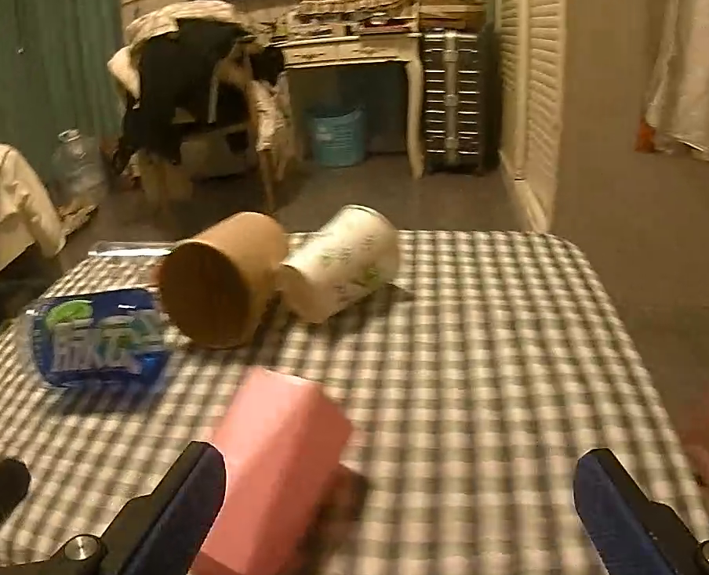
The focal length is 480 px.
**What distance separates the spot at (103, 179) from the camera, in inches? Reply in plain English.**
The spot at (103, 179) lies at roughly 102.3 inches from the camera.

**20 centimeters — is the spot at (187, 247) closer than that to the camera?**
nope

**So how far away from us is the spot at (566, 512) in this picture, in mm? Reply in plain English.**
The camera is separated from the spot at (566, 512) by 205 millimeters.

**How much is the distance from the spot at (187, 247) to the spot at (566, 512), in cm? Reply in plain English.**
The straight-line distance between the spot at (187, 247) and the spot at (566, 512) is 30.0 centimeters.

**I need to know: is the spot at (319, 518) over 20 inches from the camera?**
nope

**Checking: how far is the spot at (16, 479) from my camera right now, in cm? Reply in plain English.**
The estimated depth of the spot at (16, 479) from the camera is 13.2 centimeters.

